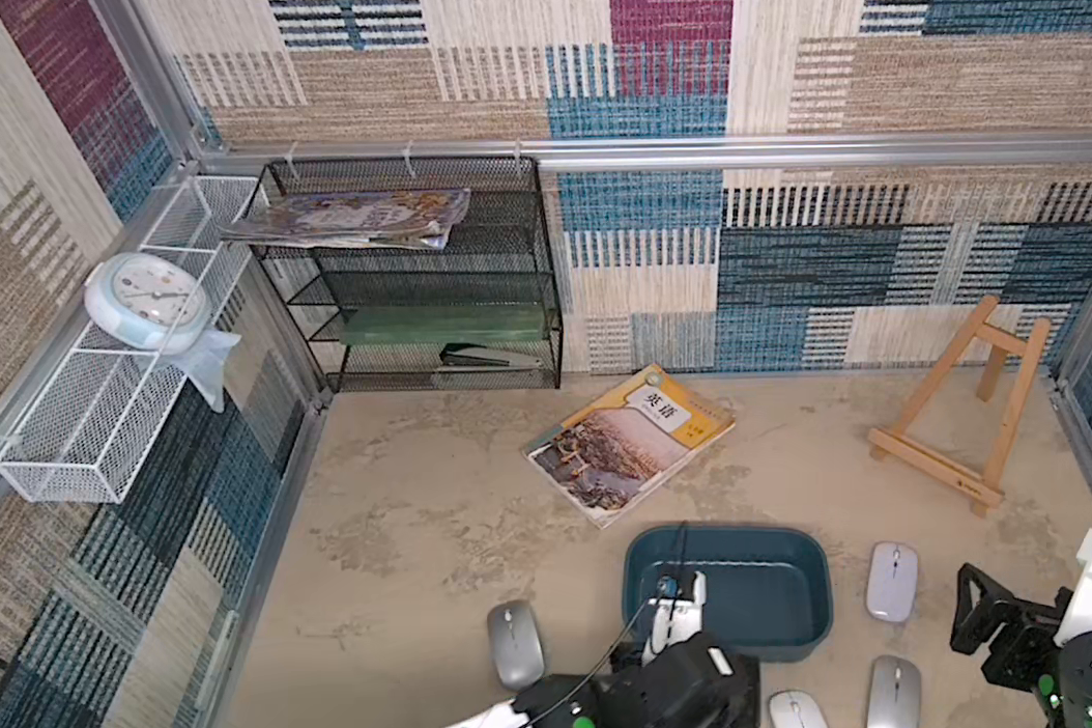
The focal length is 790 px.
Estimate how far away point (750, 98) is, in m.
0.92
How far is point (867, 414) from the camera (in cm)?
118.4
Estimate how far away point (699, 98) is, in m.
0.92
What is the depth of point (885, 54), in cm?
88.2
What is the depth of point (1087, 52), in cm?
88.5
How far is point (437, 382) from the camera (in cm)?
109.1
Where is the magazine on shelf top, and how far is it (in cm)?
(417, 218), 88.7 cm
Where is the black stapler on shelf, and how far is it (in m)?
(455, 355), 1.108 m
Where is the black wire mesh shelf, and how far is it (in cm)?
(478, 311), 113.8 cm
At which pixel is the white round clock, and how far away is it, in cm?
(159, 305), 76.6 cm
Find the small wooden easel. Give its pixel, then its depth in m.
(917, 457), 1.065 m
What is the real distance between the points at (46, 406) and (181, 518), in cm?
27.4
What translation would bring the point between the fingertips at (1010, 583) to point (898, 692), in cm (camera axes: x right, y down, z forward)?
-3.8, 15.5, 19.9
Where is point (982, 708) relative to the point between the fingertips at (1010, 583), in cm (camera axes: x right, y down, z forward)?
6.2, 17.8, 21.2
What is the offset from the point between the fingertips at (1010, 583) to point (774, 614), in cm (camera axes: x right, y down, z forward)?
-16.5, 8.5, 28.5
